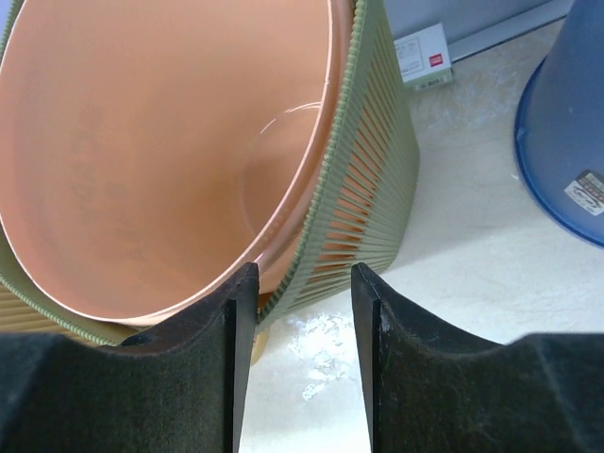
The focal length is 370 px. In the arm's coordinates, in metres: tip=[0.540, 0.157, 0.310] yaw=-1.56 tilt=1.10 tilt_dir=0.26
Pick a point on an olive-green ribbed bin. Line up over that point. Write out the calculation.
Olive-green ribbed bin: at (355, 222)
Where the gripper would land: (305, 270)
Gap right in the picture ≈ 0.003 m
Gap up in the picture ≈ 0.029 m
Picture right, in the arm's axes = (cos(yaw), sin(yaw)) = (cos(-1.56), sin(-1.56)) = (0.011, -1.000)
Picture up, in the arm's axes = (-sin(yaw), cos(yaw)) = (1.000, 0.011)
Move = gap right × picture right + gap up × picture up = 0.003 × (0.011, -1.000) + 0.029 × (1.000, 0.011) = (0.029, -0.003) m
New position = tip + move = (0.540, 0.157) + (0.029, -0.003) = (0.569, 0.154) m
Length of the move = √(0.029² + (-0.003)²) = 0.029 m
Already lined up (within 0.02 m)? 0.029 ≥ 0.02, so no
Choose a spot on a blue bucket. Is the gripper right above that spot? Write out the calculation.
Blue bucket: at (559, 127)
Where the gripper would land: (305, 270)
Gap right in the picture ≈ 0.120 m
Gap up in the picture ≈ 0.104 m
Picture right, in the arm's axes = (cos(yaw), sin(yaw)) = (cos(-1.56), sin(-1.56)) = (0.011, -1.000)
Picture up, in the arm's axes = (-sin(yaw), cos(yaw)) = (1.000, 0.011)
Move = gap right × picture right + gap up × picture up = 0.120 × (0.011, -1.000) + 0.104 × (1.000, 0.011) = (0.105, -0.119) m
New position = tip + move = (0.540, 0.157) + (0.105, -0.119) = (0.645, 0.038) m
Length of the move = √(0.105² + (-0.119)²) = 0.159 m
Lined up (within 0.02 m)? 0.159 ≥ 0.02, so no
